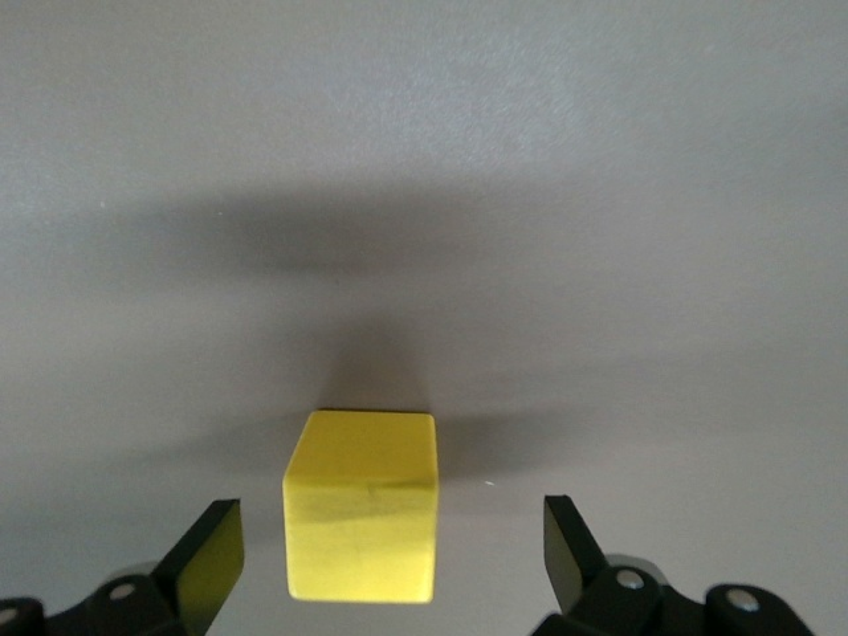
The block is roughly 4.8 cm across.
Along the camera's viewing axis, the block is 16.1 cm out.
